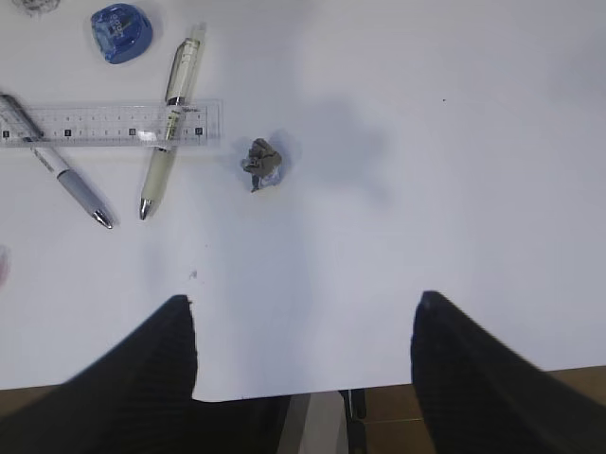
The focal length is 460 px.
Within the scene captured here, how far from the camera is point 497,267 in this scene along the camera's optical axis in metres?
0.329

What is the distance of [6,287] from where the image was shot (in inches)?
14.54

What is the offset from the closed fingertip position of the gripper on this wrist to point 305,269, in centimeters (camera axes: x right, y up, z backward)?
(0.2, -1.9, -22.2)

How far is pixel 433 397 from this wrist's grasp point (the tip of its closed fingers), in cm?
3.8

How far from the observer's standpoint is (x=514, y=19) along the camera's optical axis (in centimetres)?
32.5

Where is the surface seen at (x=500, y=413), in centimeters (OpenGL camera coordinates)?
(3.0, -3.2, -7.2)

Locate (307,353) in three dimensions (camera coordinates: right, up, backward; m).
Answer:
(0.002, -0.107, -0.344)

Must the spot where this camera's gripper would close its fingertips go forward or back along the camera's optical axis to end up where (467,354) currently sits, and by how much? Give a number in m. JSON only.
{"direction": "back", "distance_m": 0.034}

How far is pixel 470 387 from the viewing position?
84 millimetres

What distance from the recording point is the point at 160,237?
355 millimetres

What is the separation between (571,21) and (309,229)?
0.231 m

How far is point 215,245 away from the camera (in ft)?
1.150

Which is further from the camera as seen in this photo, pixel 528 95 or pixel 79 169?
pixel 79 169

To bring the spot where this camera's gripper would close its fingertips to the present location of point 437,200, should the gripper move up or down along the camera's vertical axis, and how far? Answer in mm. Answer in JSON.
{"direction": "up", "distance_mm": 32}

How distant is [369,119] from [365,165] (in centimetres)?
3.3

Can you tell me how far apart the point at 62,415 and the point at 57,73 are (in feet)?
1.177

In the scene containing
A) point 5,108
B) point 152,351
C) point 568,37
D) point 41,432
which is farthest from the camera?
point 5,108

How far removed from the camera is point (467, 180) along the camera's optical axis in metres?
0.330

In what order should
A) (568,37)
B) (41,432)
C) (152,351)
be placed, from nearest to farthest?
(41,432) < (152,351) < (568,37)

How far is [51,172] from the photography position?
0.356m

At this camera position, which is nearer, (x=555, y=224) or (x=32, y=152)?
(x=555, y=224)

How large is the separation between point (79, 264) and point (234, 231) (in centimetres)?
12.5

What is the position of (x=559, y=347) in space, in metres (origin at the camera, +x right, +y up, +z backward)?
(0.177, -0.096, -0.326)

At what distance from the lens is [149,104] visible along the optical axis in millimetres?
355

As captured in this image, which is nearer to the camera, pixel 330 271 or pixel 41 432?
pixel 41 432

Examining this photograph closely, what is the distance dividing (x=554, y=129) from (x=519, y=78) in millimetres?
43

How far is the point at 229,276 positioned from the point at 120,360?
0.265 metres
